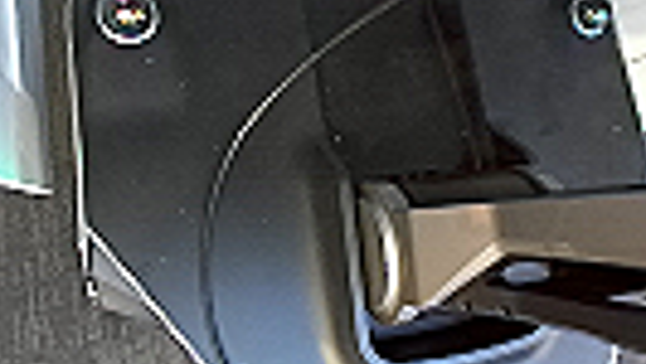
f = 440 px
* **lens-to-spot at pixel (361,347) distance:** 38 cm
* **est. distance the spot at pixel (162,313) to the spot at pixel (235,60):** 25 cm
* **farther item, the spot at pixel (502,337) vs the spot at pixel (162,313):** the spot at pixel (502,337)
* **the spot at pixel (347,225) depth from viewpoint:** 39 cm
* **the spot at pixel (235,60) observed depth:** 43 cm
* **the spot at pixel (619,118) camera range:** 56 cm
